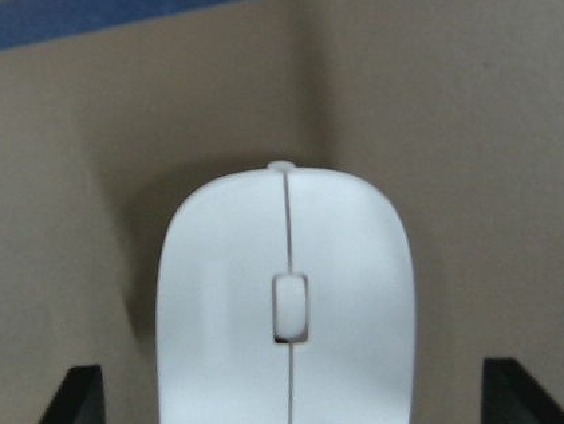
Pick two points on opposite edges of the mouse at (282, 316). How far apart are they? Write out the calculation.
Actual span ≈ 5.7 cm
Endpoints: (157, 316), (414, 316)
Apparent span = 414 - 157 = 257 px
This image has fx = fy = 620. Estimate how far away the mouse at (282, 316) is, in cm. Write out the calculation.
Distance from the camera = focal length × actual span / apparent span = 620 × 5.7 / 257 = 13.8 cm
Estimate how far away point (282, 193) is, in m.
0.132
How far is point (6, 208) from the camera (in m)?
0.143
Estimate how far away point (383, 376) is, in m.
0.141
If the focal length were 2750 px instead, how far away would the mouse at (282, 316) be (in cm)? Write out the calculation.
Distance from the camera = focal length × actual span / apparent span = 2750 × 5.7 / 257 = 61.0 cm
